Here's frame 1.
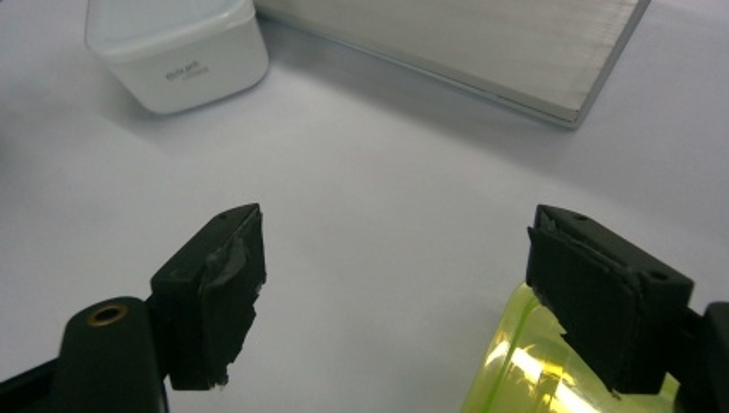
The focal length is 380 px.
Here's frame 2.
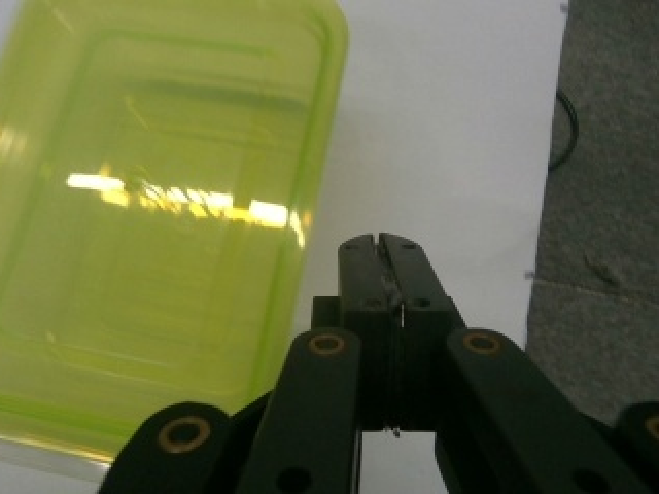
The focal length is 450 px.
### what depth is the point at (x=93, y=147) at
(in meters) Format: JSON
{"estimate_m": 0.198}

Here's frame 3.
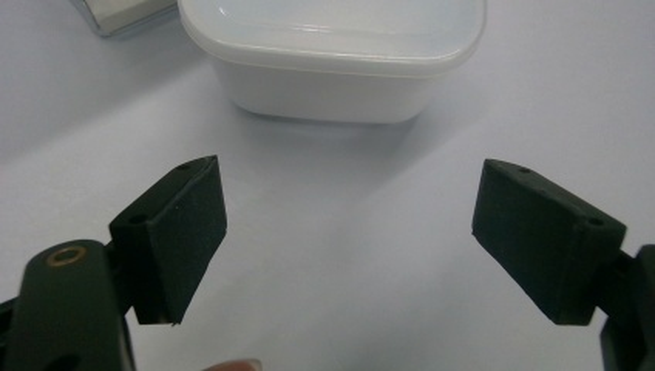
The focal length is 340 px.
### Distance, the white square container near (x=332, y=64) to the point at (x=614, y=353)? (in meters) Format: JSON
{"estimate_m": 0.115}

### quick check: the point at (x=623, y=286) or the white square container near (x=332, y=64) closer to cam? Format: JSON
{"estimate": "point at (x=623, y=286)"}

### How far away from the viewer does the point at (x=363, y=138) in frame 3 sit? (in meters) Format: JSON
{"estimate_m": 0.186}

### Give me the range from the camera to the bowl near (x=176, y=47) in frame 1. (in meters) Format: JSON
{"estimate_m": 0.240}

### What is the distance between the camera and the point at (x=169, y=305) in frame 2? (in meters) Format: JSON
{"estimate_m": 0.177}

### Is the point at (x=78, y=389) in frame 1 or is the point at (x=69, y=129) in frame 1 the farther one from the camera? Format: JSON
{"estimate": "point at (x=69, y=129) in frame 1"}

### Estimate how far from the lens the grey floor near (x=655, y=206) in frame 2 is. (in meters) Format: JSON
{"estimate_m": 0.783}

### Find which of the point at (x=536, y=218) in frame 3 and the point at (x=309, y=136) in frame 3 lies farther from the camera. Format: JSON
{"estimate": "point at (x=309, y=136) in frame 3"}

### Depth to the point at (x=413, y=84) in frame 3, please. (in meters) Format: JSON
{"estimate_m": 0.146}

